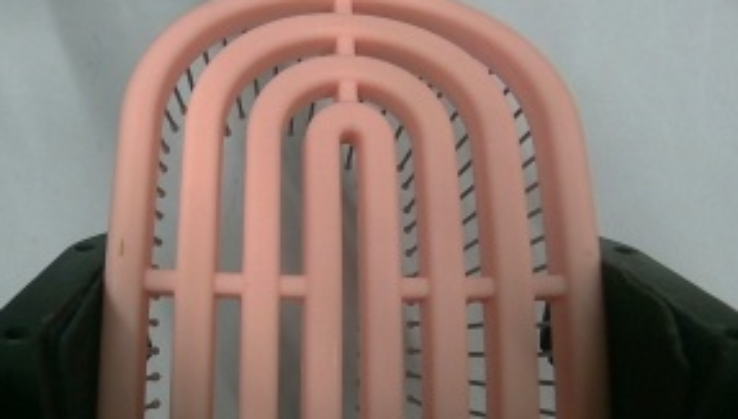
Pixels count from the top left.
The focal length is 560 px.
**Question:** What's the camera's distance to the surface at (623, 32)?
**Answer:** 168mm.

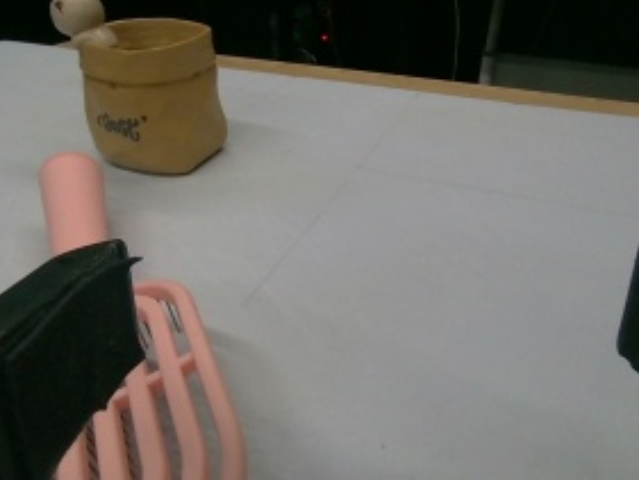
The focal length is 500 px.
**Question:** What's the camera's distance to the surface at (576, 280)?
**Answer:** 213mm.

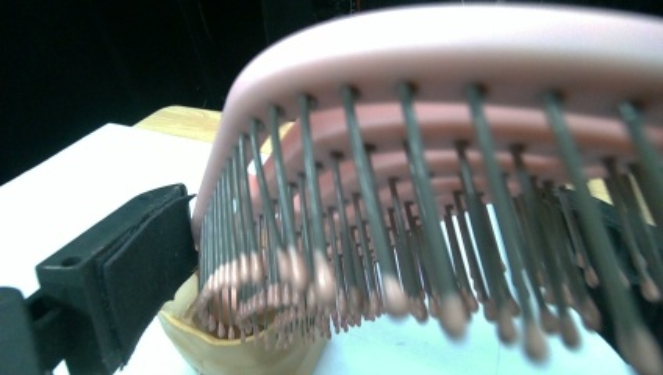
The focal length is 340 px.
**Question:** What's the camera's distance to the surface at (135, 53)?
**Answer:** 1147mm.

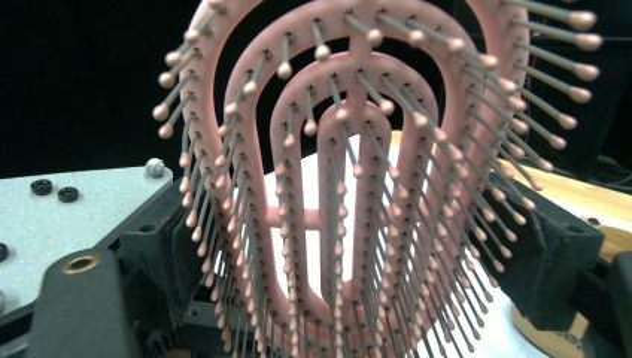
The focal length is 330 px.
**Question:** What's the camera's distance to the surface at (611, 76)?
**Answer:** 1242mm.

